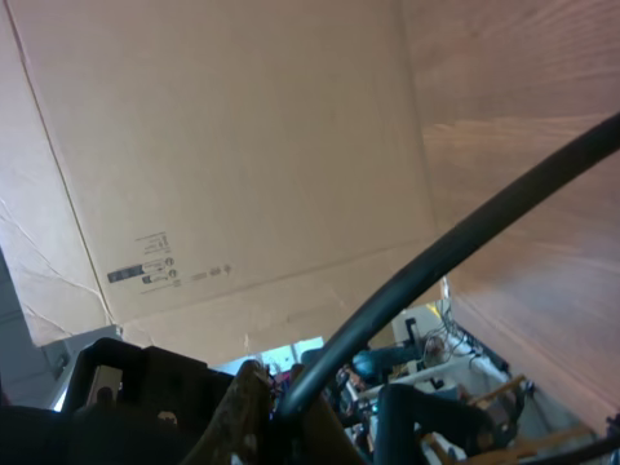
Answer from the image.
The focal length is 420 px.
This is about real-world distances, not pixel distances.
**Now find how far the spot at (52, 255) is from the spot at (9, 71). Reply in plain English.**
Just about 32.7 centimetres.

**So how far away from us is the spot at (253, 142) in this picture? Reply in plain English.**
I'd estimate 78.6 centimetres.

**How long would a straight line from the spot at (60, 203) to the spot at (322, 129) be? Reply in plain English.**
Around 50.5 centimetres.

